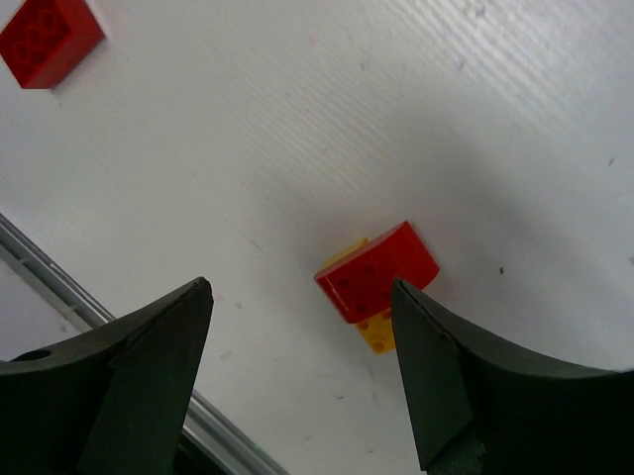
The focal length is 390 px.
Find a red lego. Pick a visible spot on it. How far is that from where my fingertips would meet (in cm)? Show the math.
Where the fingertips would meet: pixel (300, 286), depth ≈ 14.9 cm
Red lego: pixel (358, 282), depth ≈ 20.0 cm
Ahead = object depth - fingertip depth = 20.0 - 14.9 = 5.1 cm
Right of the fingertips ≈ 2.7 cm
Down from the fingertips ≈ 0.4 cm
Straight-line distance = √(ahead² + right² + down²) = √(5.1² + 2.7² + 0.4²) = 5.8 cm
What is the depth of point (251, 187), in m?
0.245
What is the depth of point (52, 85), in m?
0.264
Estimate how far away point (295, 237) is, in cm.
24.7
